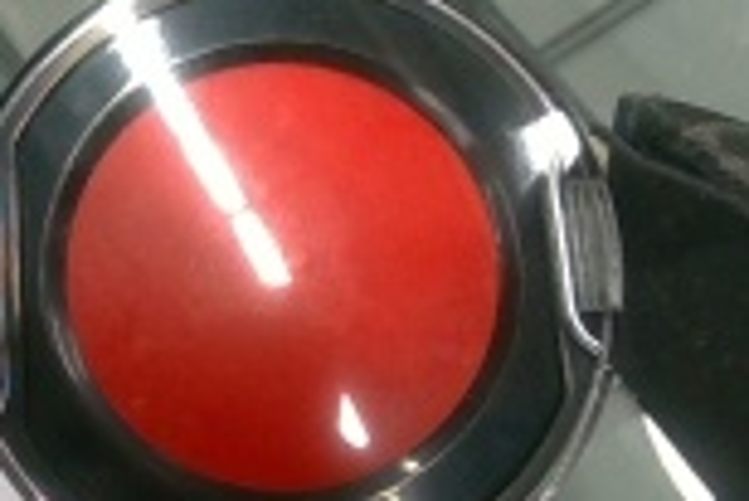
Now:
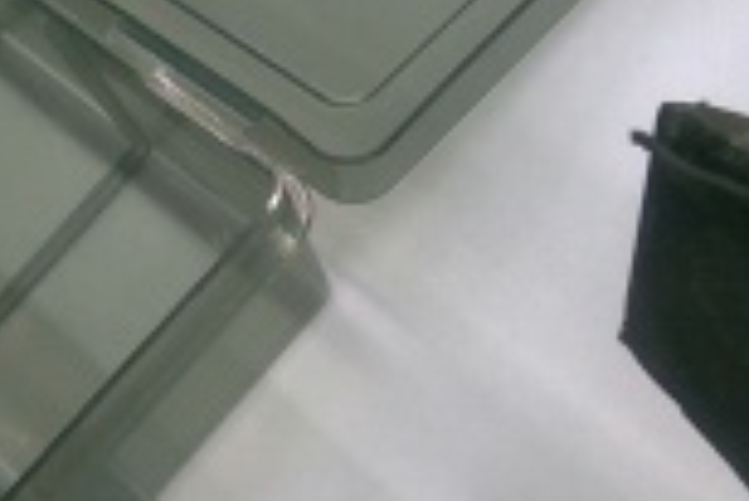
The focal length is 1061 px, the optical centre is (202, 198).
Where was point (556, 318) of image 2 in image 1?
out of view
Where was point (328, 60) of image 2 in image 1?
out of view
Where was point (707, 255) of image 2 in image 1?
on the gripper
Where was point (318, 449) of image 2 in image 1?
out of view
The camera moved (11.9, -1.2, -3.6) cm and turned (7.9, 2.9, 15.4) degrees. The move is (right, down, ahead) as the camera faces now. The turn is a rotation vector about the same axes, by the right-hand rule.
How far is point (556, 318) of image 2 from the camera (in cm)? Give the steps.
Same point in image 1: out of view, so can't triangulate
Depth ≈ 16.6 cm
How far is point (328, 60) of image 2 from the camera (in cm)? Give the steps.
Same point in image 1: out of view, so can't triangulate
Depth ≈ 19.7 cm
